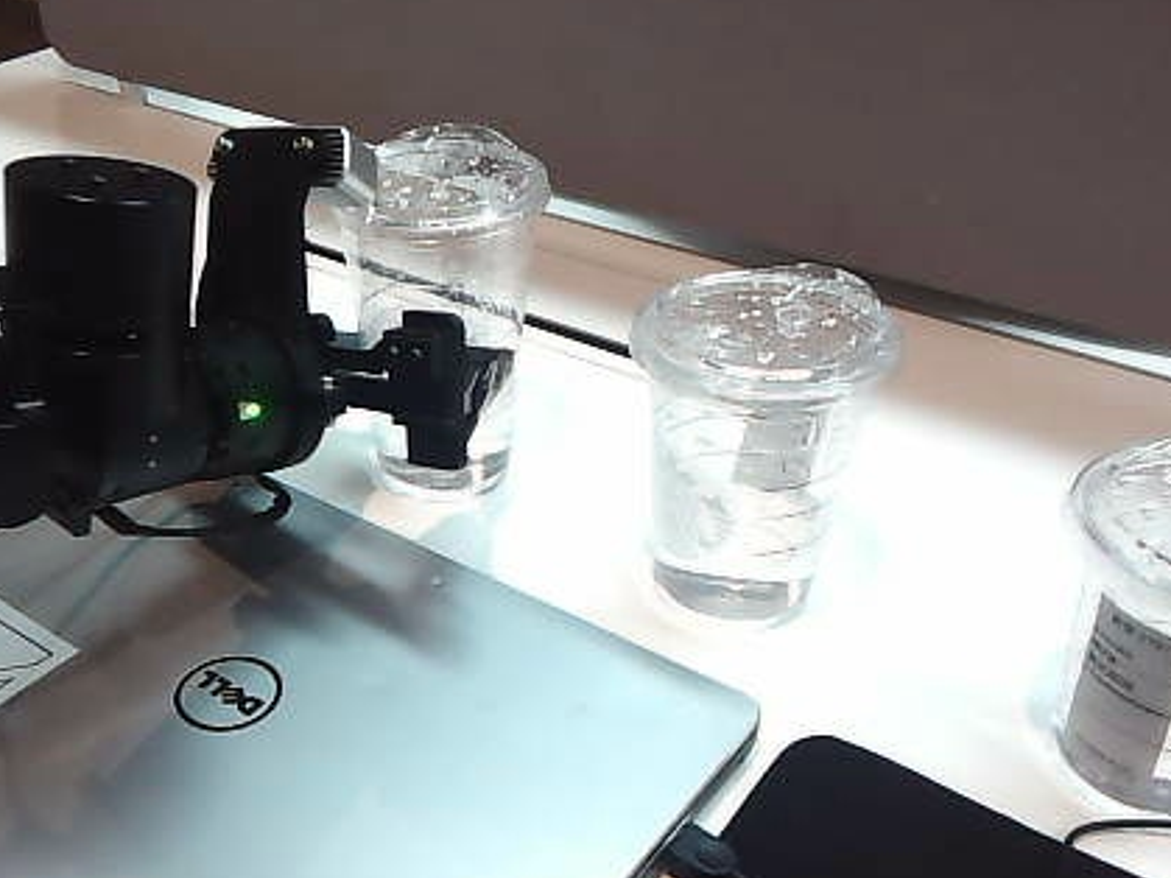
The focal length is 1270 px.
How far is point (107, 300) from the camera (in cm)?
39.7
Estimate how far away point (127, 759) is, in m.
0.45
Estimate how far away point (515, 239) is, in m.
0.53
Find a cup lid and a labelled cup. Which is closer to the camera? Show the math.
Cup lid: pixel (797, 331), depth ≈ 46.6 cm
Labelled cup: pixel (445, 241), depth ≈ 51.7 cm
Comparison: 46.6 < 51.7
Closer to the camera: cup lid
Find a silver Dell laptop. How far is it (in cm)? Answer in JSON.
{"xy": [289, 759], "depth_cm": 44.5}
